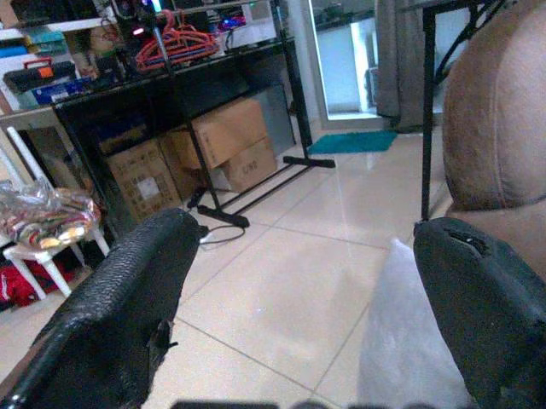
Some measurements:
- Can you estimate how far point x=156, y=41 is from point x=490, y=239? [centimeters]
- 145 centimeters
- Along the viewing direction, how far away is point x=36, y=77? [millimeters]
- 1436 millimeters
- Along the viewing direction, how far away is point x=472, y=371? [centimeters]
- 7 centimeters
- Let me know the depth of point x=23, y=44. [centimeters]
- 147 centimeters
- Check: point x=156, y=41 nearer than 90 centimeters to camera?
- no
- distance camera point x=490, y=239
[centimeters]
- 7 centimeters
